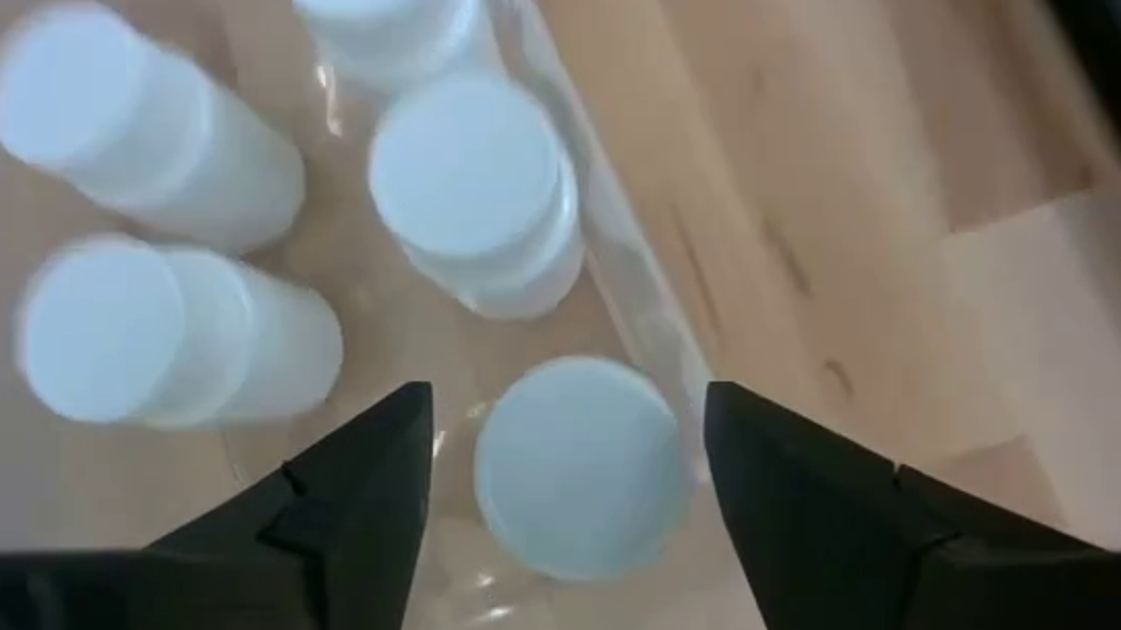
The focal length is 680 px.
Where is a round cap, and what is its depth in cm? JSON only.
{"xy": [102, 299], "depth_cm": 13.0}
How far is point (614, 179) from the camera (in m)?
0.195
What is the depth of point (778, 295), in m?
0.183
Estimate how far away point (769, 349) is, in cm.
18.1
